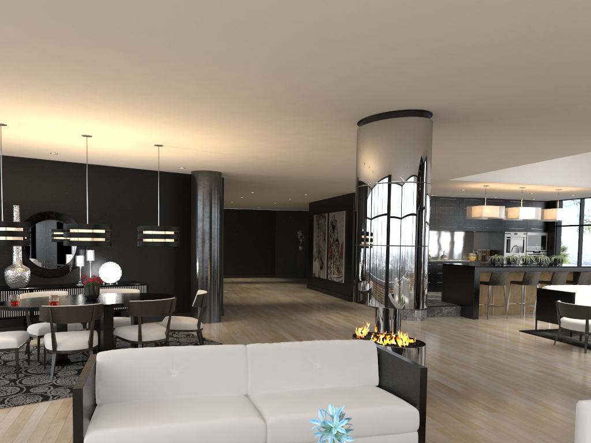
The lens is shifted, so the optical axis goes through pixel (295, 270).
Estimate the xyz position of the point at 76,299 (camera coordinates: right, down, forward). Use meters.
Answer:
(-2.66, 0.35, 6.20)

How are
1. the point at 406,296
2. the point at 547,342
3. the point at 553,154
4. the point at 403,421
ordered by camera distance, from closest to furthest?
the point at 403,421
the point at 406,296
the point at 553,154
the point at 547,342

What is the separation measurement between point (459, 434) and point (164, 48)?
3.56 m

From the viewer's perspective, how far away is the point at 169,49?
3273 millimetres

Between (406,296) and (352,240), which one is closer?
(406,296)

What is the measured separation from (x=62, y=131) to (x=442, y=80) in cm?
433

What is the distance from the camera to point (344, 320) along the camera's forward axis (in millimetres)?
9805

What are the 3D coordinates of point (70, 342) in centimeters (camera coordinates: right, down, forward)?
(-241, 78, 544)

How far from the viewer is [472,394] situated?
514 cm

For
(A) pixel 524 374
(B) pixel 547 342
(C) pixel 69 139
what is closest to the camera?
(A) pixel 524 374

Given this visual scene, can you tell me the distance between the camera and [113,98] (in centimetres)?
446

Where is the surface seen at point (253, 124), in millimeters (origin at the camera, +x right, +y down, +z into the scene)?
(-449, -1539, 5388)

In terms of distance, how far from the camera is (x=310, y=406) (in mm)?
3096

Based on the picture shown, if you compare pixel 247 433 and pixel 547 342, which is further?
pixel 547 342

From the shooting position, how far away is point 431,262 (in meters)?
13.3

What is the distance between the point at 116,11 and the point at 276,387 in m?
2.47

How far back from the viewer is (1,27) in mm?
2969

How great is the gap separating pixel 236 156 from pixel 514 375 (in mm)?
4726

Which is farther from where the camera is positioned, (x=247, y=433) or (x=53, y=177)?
(x=53, y=177)

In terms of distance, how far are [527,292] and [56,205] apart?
954 centimetres

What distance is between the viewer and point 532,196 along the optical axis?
13.1 meters

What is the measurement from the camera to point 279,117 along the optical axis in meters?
5.06

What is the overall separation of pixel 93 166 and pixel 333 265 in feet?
23.7
